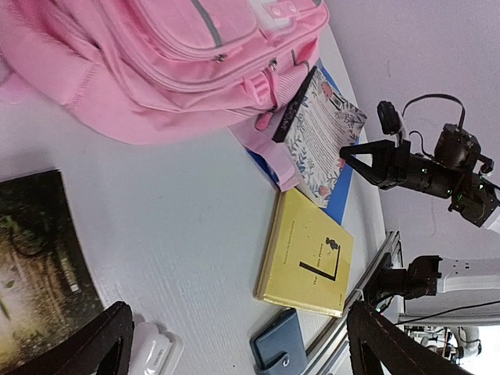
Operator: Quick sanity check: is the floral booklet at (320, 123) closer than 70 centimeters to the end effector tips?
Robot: yes
